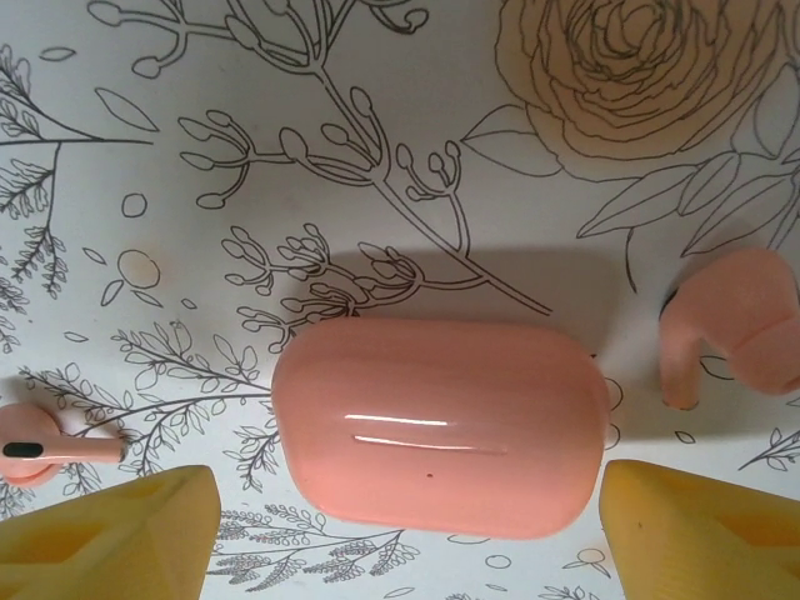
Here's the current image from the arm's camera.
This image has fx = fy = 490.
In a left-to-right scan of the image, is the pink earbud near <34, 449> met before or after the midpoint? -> Before
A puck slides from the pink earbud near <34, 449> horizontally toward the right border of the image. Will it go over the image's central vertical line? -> Yes
